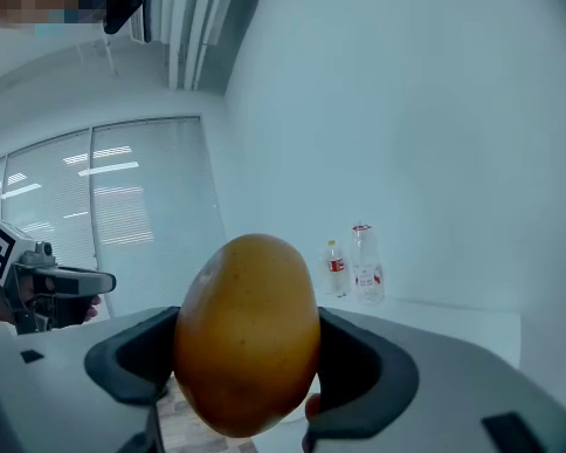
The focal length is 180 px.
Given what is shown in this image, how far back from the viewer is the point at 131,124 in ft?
3.789

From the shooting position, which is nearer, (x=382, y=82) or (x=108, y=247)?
(x=382, y=82)

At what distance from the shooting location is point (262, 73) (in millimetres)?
953

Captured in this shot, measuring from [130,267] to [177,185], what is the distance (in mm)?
820

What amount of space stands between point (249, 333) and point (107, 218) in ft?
5.664

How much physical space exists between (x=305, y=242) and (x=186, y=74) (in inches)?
76.11

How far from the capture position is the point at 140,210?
1182 millimetres

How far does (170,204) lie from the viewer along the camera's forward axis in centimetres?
130.9

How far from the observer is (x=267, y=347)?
0.066 meters

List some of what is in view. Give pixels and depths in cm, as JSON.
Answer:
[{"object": "orange-yellow oval fruit", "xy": [249, 330], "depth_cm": 6.7}]

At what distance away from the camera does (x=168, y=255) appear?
1270 millimetres

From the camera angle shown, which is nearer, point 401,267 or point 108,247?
point 401,267

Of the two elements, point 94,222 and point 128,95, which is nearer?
point 94,222

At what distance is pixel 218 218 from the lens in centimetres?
150.7

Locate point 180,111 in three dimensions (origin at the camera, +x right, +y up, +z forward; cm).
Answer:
(-99.5, 118.0, 140.0)

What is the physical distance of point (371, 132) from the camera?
54.8cm

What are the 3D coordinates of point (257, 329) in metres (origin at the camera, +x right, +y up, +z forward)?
(-0.009, -0.043, 0.067)

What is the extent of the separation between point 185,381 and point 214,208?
156.1 cm
